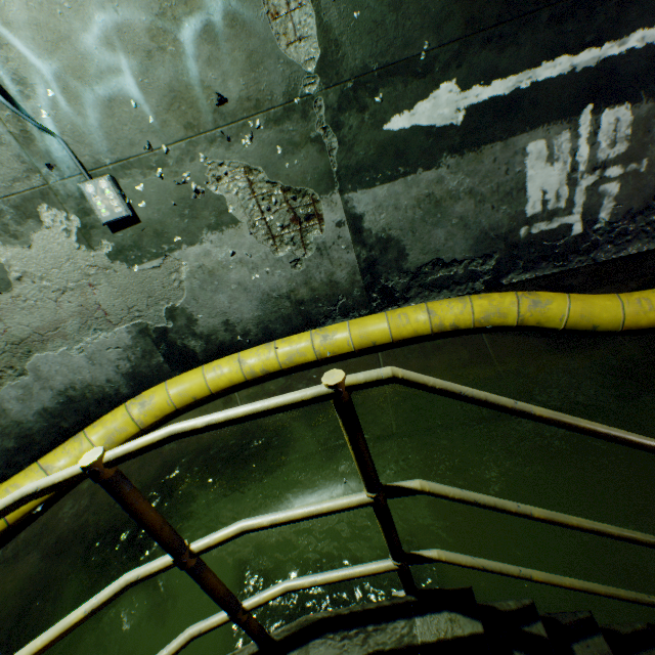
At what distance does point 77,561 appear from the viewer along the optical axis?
10.2 ft

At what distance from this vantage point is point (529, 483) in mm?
2678

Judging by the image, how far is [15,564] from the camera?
313 cm

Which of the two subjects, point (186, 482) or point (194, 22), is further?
point (186, 482)

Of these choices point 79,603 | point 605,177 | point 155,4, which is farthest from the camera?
point 605,177

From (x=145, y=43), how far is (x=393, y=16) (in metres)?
2.04

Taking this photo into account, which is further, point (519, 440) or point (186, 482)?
point (186, 482)

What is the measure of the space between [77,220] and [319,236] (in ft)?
8.19

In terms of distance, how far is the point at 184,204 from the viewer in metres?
3.54

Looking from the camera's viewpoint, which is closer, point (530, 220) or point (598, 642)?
point (598, 642)

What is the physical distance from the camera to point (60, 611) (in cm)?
277

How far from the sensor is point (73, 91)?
2.74 metres

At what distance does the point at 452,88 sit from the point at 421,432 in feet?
10.9

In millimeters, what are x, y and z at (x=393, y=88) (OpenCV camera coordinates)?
(619, -2242, 3072)

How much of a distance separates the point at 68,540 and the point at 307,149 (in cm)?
464

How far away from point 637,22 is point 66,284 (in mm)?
5866

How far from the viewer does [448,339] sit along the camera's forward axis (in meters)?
4.04

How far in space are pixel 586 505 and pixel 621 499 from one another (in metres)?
0.24

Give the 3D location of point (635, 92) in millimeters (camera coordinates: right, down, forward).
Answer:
(2876, -2196, 3062)

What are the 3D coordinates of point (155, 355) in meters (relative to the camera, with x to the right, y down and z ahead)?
(-2.17, 0.35, 4.12)

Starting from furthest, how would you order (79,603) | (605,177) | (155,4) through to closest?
(605,177) → (79,603) → (155,4)

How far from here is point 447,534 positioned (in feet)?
8.31

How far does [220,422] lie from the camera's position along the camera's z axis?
0.93m
